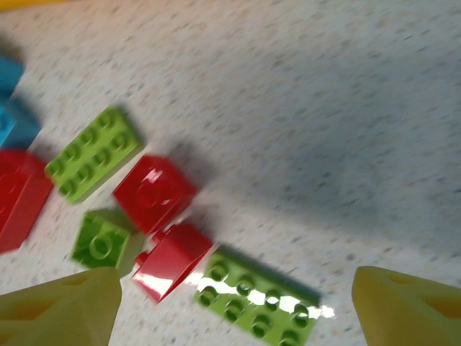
Q1. A list of the two items meant to run from right to left was accidentally written left to right. Which item heads that mistaken list, the lime eight-stud brick at <256, 303> or the small red brick at <171, 259>? Answer in JSON.
A1. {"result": "the small red brick"}

Q2. In the camera image, the lime eight-stud brick at <256, 303> is present on which side of the small red brick at <171, 259>: right or left? Answer in JSON.
A2. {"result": "right"}

